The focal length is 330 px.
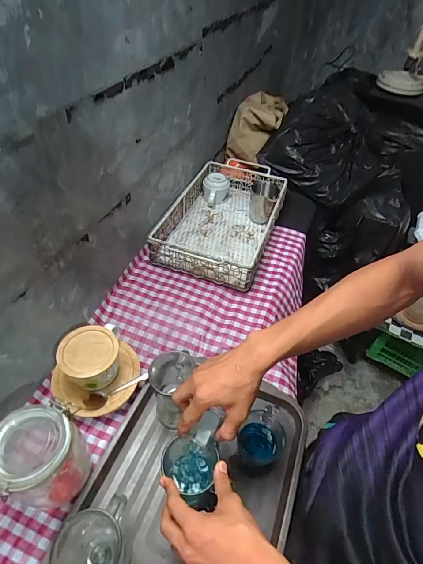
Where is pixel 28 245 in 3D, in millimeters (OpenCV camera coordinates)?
(-257, -52, 466)

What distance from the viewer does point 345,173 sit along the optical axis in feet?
3.421

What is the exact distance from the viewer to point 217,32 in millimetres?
856

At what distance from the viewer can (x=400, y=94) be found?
1.338 m

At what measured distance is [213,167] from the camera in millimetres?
996

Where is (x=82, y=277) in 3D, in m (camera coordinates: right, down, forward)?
(-0.240, -0.008, 0.614)

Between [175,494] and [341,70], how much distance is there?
1788mm

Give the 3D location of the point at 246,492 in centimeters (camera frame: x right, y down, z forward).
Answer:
(5.7, 34.1, 53.5)

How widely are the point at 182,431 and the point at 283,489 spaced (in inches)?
9.55

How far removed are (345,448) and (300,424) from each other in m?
0.244

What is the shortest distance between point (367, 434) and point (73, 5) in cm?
58.3

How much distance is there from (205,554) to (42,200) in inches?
18.47

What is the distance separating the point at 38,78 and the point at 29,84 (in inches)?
0.49

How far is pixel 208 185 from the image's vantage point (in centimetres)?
94.5

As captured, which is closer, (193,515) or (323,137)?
(193,515)

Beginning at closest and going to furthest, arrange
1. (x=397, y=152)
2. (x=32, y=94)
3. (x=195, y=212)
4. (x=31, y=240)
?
(x=32, y=94) → (x=31, y=240) → (x=195, y=212) → (x=397, y=152)

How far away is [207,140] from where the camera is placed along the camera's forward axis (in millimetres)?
1018

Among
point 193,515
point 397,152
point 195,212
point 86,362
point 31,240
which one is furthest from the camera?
point 397,152

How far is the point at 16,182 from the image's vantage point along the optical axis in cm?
41.5

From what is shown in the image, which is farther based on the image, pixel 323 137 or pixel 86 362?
pixel 323 137

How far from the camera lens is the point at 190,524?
0.348m

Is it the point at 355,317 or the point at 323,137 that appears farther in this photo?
the point at 323,137

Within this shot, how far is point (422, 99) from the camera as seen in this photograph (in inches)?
53.22
